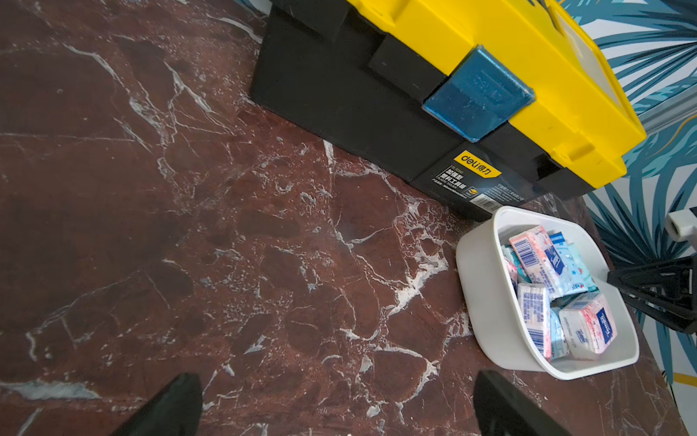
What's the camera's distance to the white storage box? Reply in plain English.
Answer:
It's about 11.8 in away.
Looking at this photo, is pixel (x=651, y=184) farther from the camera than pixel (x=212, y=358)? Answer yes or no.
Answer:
yes
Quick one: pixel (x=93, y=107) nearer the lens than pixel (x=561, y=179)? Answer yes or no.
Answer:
yes
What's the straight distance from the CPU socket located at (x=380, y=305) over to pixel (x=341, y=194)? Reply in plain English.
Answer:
The camera can't see the CPU socket from here.
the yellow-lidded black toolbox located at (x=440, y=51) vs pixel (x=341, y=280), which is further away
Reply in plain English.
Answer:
Pixel (x=341, y=280) is the more distant one.
